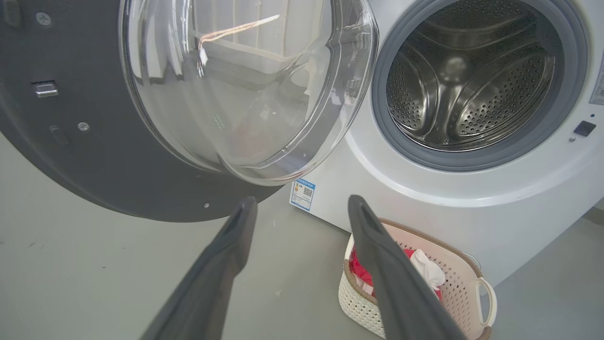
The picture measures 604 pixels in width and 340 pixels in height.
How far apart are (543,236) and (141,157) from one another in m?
0.719

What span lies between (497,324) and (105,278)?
98.2 centimetres

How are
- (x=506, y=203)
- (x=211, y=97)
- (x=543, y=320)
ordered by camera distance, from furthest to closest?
(x=543, y=320), (x=506, y=203), (x=211, y=97)

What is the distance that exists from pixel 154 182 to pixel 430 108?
82.3 cm

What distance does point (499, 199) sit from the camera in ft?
1.551

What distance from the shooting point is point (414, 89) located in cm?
76.5

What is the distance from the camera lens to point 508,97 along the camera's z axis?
0.631 m

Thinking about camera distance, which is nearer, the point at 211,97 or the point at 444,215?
the point at 211,97

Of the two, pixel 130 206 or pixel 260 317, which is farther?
pixel 260 317

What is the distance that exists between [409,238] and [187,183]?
1.780ft

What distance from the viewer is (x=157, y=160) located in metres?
0.234

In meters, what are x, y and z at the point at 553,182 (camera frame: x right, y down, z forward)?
(0.471, 0.001, 0.411)

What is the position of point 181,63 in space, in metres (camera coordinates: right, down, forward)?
(-0.106, -0.103, 0.195)

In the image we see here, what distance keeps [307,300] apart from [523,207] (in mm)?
509

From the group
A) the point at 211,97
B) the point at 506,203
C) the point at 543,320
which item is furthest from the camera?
the point at 543,320

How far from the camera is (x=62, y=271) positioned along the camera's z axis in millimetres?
509

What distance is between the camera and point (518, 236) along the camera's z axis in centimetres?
48.5

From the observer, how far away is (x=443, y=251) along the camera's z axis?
568 mm

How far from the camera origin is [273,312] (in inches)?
20.58

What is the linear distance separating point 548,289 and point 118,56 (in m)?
1.140

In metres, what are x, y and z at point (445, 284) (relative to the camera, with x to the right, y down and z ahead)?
(0.364, 0.265, 0.581)

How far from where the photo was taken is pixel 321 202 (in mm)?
695

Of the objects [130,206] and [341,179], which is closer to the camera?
[130,206]
